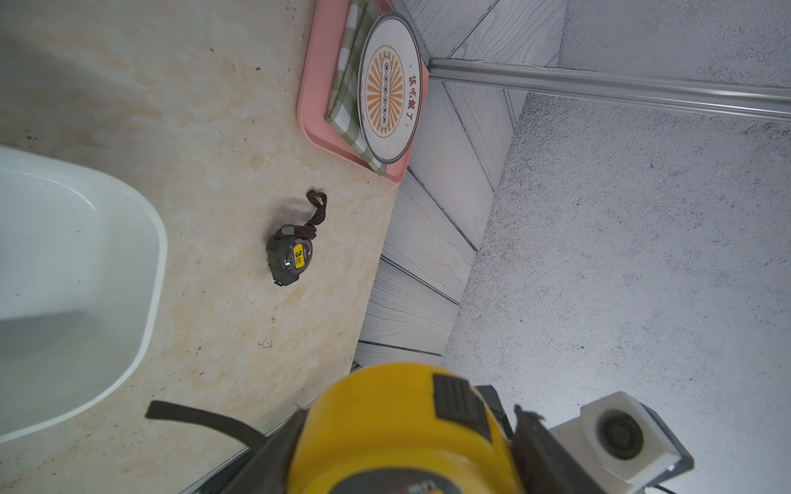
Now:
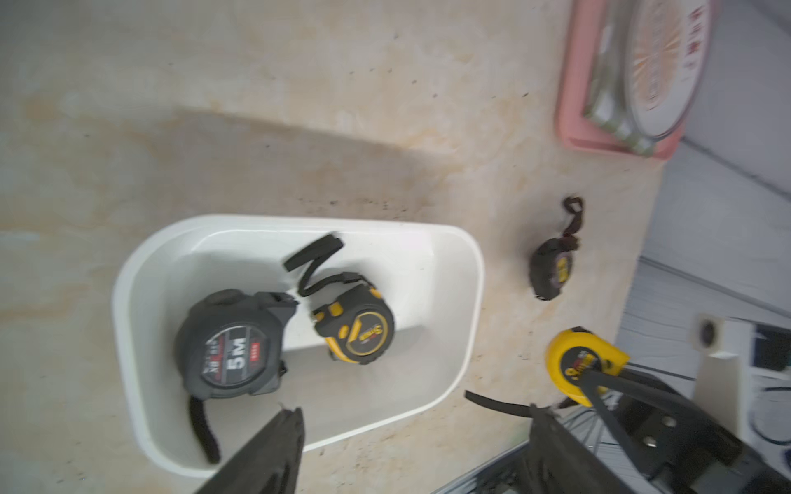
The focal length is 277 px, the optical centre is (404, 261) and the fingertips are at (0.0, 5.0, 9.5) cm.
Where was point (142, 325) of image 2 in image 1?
out of view
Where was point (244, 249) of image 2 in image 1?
out of view
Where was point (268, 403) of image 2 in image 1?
out of view
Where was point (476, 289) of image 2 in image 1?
[155, 266]
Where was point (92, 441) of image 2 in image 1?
out of view
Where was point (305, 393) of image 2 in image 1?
out of view
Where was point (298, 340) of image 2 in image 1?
out of view
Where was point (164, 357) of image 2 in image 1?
out of view
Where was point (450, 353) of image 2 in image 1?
[121, 348]
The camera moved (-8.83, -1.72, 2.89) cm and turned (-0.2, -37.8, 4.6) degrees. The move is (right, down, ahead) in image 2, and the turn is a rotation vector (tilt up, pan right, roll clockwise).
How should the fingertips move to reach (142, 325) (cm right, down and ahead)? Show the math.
Same point in image 1: out of view, so can't triangulate
Estimated depth ≈ 15.2 cm
Right of the camera ≈ -14.5 cm
Down from the camera ≈ 3.2 cm
Offset = (right, down, depth) - fingertips = (-14.5, 3.2, 15.2) - (0.0, 5.0, 9.5) = (-14.5, -1.8, 5.7) cm
Between the fingers? no
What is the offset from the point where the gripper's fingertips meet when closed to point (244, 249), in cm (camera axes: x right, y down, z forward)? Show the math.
Same point in image 1: out of view, so can't triangulate
Estimated depth ≈ 21.1 cm
Right of the camera = (x - centre x) · depth / focal length = (244 - 404) · 21.1 / 277 = -12.2 cm
Down from the camera = (y - centre y) · depth / focal length = (249 - 261) · 21.1 / 277 = -0.9 cm
Offset = (right, down, depth) - fingertips = (-12.2, -0.9, 21.1) - (0.0, 5.0, 9.5) = (-12.2, -5.9, 11.6) cm
Between the fingers? no
